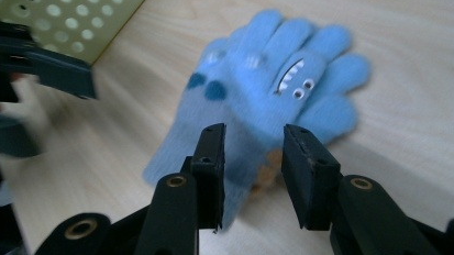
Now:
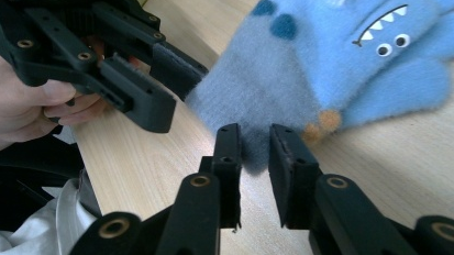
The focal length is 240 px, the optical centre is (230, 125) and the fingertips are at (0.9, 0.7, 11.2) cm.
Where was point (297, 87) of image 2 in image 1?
[240, 136]
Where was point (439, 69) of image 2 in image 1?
[343, 101]
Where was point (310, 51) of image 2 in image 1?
[242, 105]
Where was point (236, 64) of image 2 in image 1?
[186, 131]
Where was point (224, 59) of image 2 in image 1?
[174, 131]
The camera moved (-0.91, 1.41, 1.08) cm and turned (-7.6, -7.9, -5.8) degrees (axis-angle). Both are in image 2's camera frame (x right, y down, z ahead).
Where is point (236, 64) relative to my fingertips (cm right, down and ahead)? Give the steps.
In image 1: (186, 131)
Lens distortion: small
Without the rotation = (186, 131) rotated by (7.6, 7.9, 5.8) degrees = (221, 96)
Disparity in y = 96 - 64 = 32 px
Pixels from centre = 96 - 125 = -29 px
Depth = (focal length · move down - pixels from centre · move ahead) / disparity = (240 · 1.41 - (-29) · 1.08) / 32 = (338.4 - (-31.32)) / 32 = 369.72 / 32 = 11.6 cm
Right of the camera = (x - centre x) · depth / focal length = (236 - 230) · 11.6 / 240 = 0.3 cm
Down from the camera = (y - centre y) · depth / focal length = (64 - 125) · 11.6 / 240 = -2.9 cm
Offset = (right, down, depth) - fingertips = (0.3, -2.9, 11.6) - (0.9, 0.7, 11.2) = (-0.6, -3.6, 0.4) cm
Would closing now pinch that exact spot? no
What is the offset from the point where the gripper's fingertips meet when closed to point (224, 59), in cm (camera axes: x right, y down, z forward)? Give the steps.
In image 1: (174, 131)
Lens distortion: small
Without the rotation = (174, 131) rotated by (7.6, 7.9, 5.8) degrees = (209, 95)
Disparity in y = 95 - 59 = 36 px
Pixels from centre = 95 - 125 = -30 px
Depth = (focal length · move down - pixels from centre · move ahead) / disparity = (240 · 1.41 - (-30) · 1.08) / 36 = (338.4 - (-32.4)) / 36 = 370.8 / 36 = 10.3 cm
Right of the camera = (x - centre x) · depth / focal length = (224 - 230) · 10.3 / 240 = -0.3 cm
Down from the camera = (y - centre y) · depth / focal length = (59 - 125) · 10.3 / 240 = -2.8 cm
Offset = (right, down, depth) - fingertips = (-0.3, -2.8, 10.3) - (0.9, 0.7, 11.2) = (-1.2, -3.5, -0.9) cm
Would closing now pinch that exact spot? no
